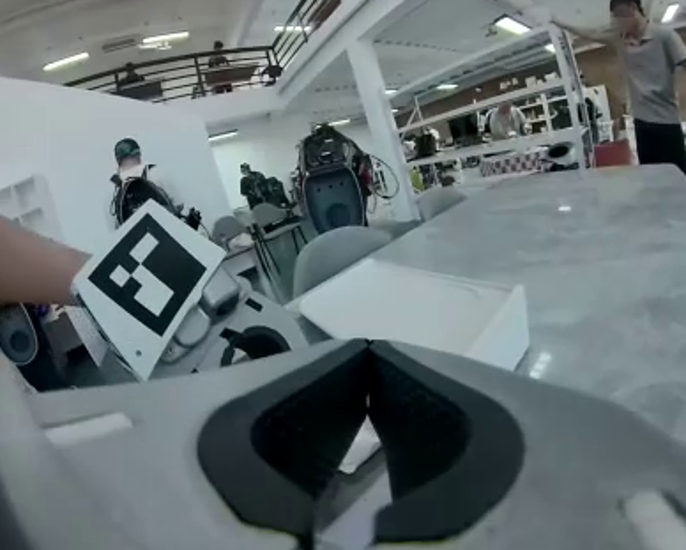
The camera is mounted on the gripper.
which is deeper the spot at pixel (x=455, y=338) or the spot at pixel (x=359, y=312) The spot at pixel (x=359, y=312), I'd say.
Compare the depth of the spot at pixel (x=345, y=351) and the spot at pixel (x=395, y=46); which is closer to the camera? The spot at pixel (x=345, y=351) is the nearer one.
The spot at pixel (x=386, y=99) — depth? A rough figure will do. About 2598 millimetres.
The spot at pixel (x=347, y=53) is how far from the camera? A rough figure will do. It's about 2635 millimetres away.
